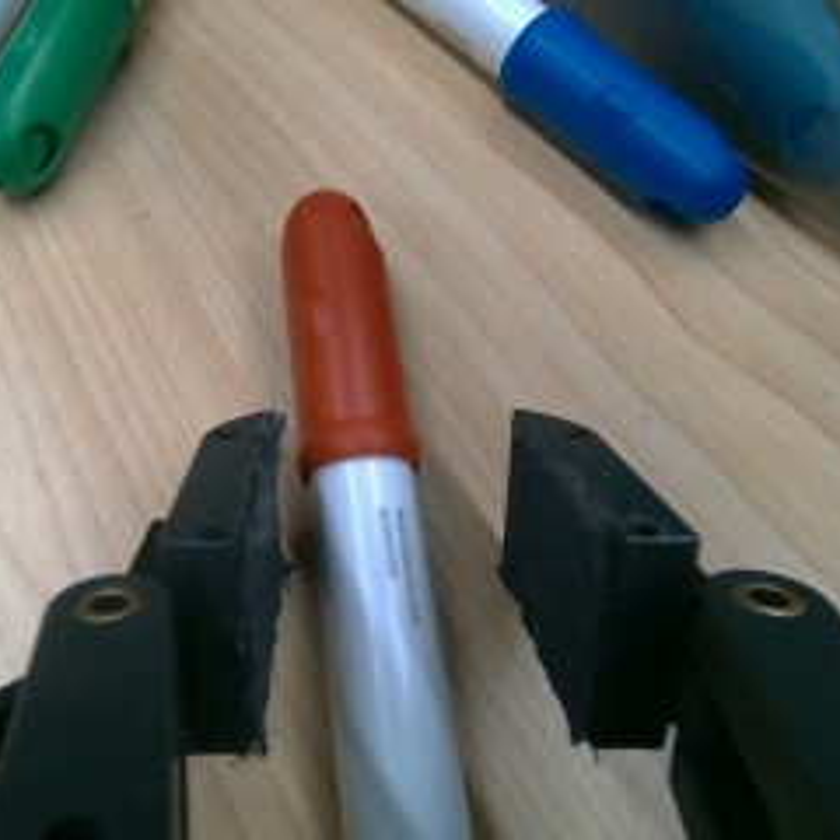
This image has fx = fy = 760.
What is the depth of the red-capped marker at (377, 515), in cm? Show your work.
Real size ≈ 1.2 cm
Edge pixels: (316, 523), (417, 510)
Size in the image = √((417 − 316)² + (523 − 510)²) = 102 px
Depth = focal length × real size / size in the image = 760 × 1.2 / 102 = 8.9 cm
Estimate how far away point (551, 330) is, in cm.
12.8
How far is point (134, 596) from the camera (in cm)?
6.6
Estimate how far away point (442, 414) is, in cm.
12.1
